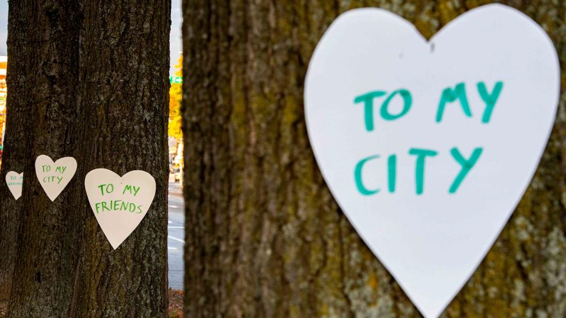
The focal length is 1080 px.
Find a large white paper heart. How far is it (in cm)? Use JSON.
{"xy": [119, 201], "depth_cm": 406.2}
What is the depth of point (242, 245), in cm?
292.7
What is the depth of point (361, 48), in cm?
289.9
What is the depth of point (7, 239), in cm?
578.9
